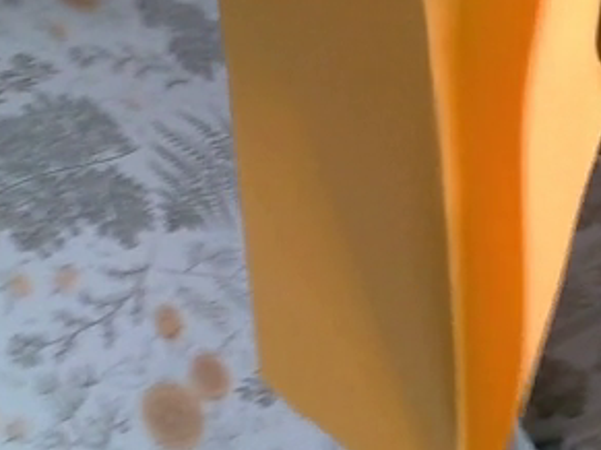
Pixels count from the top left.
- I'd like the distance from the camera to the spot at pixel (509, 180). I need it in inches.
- ~4.6 inches
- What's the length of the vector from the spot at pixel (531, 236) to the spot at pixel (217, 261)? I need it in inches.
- ~16.4 inches
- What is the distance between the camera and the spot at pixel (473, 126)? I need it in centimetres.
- ~11.5 centimetres
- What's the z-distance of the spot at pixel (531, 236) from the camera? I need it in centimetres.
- ~12.2 centimetres
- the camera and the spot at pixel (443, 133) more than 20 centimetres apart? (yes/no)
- No
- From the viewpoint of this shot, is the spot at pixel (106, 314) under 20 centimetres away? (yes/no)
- No
